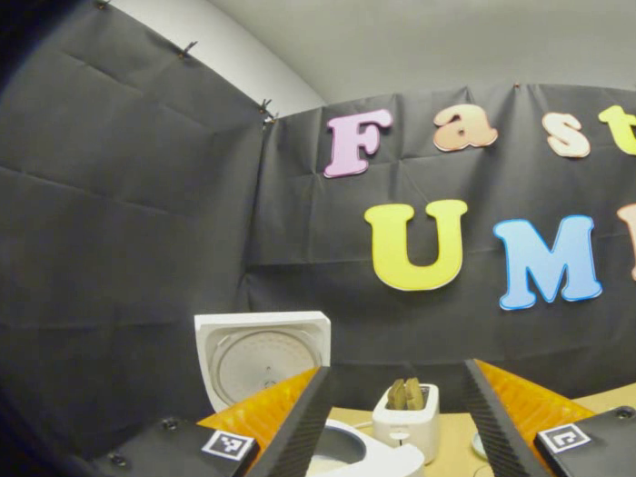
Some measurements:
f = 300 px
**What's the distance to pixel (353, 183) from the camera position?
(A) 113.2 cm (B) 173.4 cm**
A

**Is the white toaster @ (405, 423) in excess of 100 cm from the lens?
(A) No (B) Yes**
A

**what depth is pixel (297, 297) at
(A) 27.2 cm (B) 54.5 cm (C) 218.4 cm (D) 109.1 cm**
D

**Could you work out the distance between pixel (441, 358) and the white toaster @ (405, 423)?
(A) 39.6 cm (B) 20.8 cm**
A

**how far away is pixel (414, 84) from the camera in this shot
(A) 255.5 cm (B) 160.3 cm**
A

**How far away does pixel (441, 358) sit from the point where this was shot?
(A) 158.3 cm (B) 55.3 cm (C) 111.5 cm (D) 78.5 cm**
D

